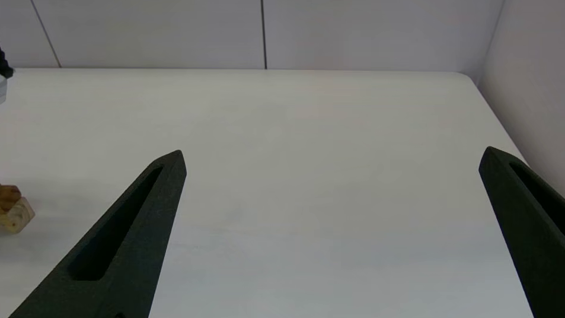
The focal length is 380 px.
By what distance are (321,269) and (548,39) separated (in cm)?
41.6

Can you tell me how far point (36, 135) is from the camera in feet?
1.823

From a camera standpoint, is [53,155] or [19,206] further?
[53,155]

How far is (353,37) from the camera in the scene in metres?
0.658

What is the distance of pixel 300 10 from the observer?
640mm

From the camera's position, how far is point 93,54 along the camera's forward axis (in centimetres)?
72.0

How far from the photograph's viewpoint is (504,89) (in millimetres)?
586

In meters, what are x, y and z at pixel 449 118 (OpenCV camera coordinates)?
(0.245, -0.059, 0.554)

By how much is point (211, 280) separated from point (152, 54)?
1.648 feet

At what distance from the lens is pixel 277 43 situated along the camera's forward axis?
677mm

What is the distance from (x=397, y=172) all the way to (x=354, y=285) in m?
0.174

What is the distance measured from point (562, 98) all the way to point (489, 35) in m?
0.238

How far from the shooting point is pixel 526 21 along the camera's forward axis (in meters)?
0.535

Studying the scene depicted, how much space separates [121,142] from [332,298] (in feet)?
1.200

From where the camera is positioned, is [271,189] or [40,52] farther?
[40,52]

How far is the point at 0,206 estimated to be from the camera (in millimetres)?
382

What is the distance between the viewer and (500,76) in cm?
60.2

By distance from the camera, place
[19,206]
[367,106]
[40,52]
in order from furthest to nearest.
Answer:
[40,52], [367,106], [19,206]

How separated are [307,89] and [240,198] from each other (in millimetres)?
281

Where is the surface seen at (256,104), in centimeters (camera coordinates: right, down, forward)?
(-4.0, -8.5, 60.6)

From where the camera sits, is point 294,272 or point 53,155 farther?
point 53,155

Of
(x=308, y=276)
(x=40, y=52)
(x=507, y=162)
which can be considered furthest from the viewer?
(x=40, y=52)

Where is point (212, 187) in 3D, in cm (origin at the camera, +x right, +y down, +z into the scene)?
(-8.1, 3.4, 44.8)
